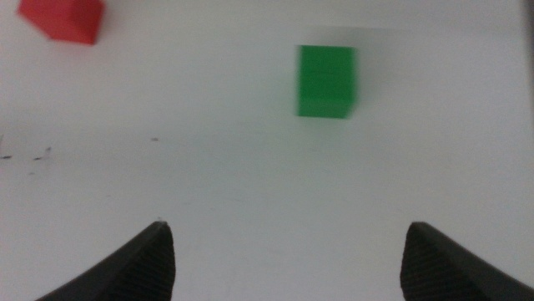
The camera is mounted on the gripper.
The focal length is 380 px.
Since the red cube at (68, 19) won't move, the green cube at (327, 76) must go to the left in the image to meet it.
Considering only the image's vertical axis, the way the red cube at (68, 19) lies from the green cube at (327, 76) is up.
